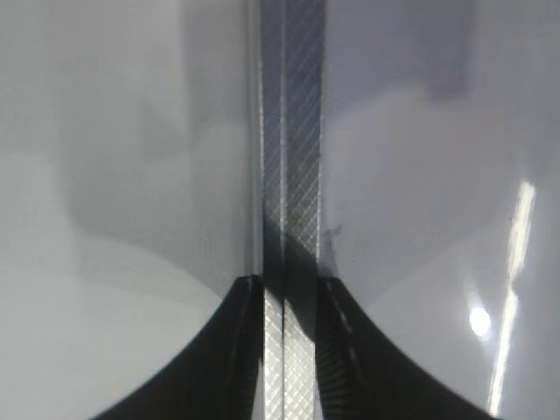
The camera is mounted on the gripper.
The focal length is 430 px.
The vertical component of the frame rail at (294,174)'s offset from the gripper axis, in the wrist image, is 3.6 cm up.
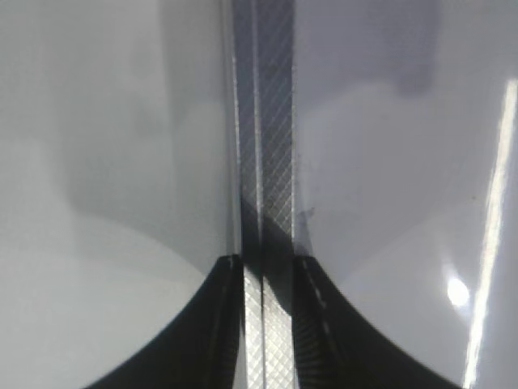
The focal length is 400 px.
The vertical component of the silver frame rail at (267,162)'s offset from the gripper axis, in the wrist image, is 3.6 cm up.
